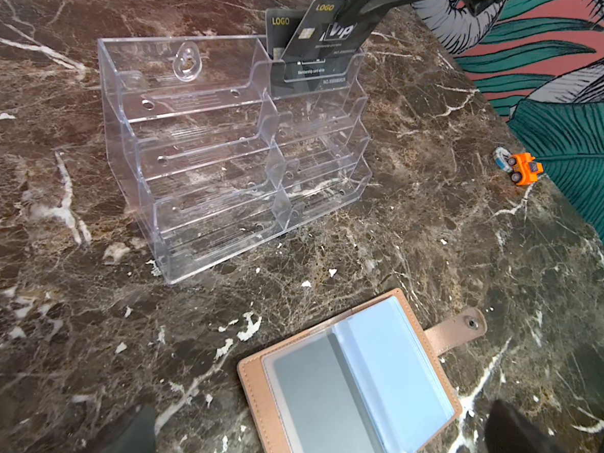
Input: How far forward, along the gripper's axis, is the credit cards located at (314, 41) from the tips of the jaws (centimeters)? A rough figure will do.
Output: 23
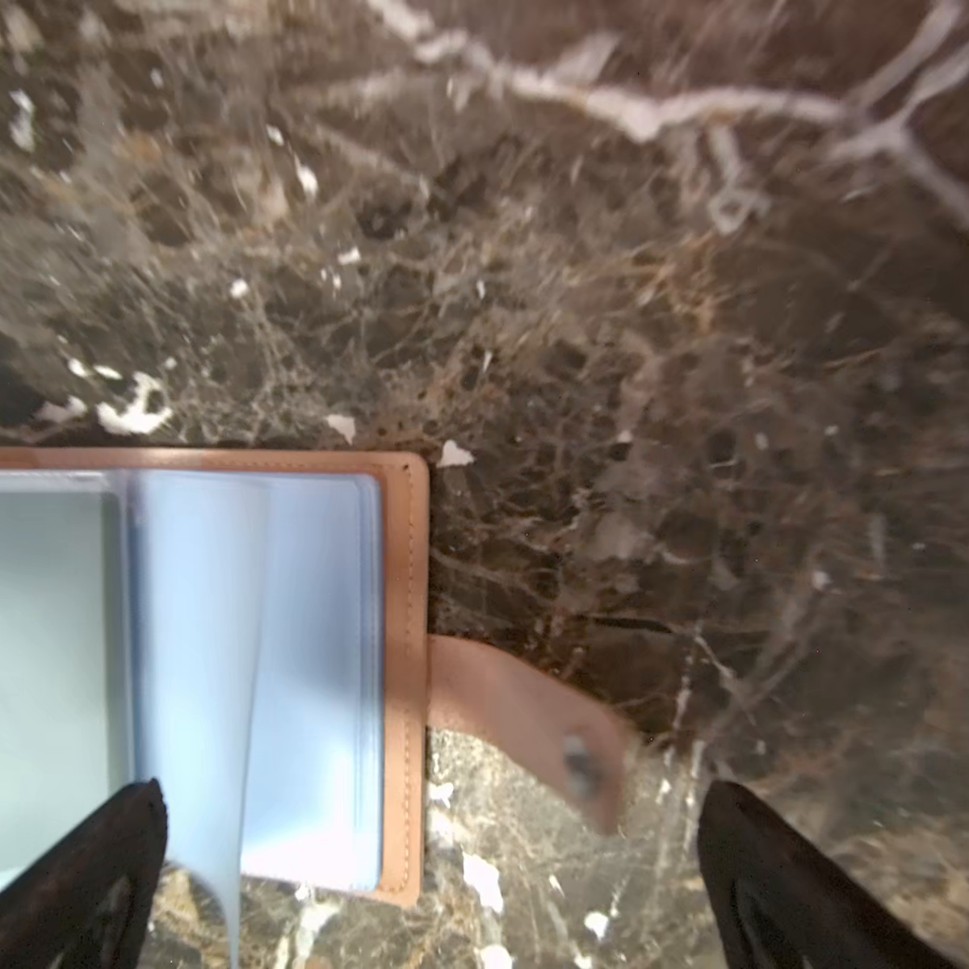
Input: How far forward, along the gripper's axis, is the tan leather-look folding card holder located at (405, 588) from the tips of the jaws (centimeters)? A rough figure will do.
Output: 4
